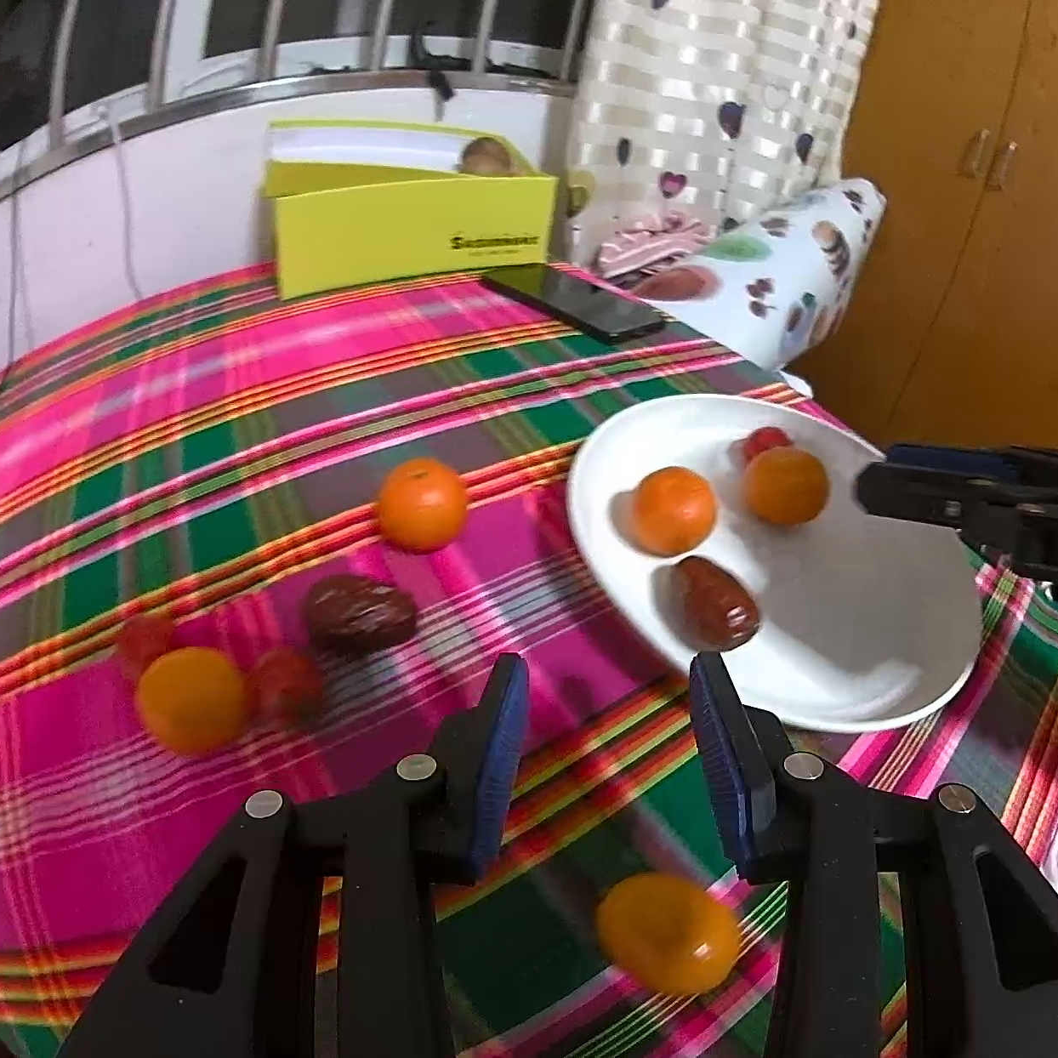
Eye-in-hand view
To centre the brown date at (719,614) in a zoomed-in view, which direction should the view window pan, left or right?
right

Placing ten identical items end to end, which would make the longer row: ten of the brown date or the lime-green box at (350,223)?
the lime-green box

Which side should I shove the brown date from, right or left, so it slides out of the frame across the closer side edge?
left

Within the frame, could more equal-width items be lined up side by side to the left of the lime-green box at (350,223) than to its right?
no

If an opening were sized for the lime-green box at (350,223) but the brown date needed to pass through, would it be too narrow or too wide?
too wide

